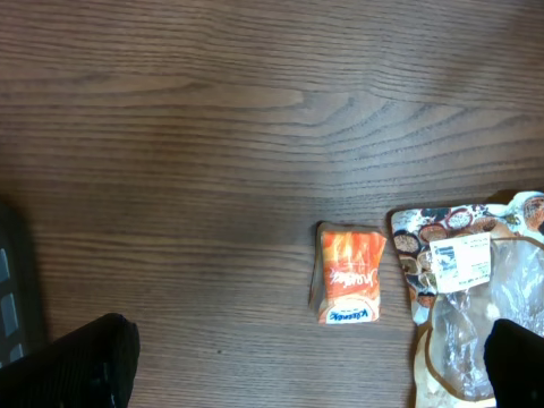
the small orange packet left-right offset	right by 0.03 meters
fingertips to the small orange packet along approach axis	0.16 meters
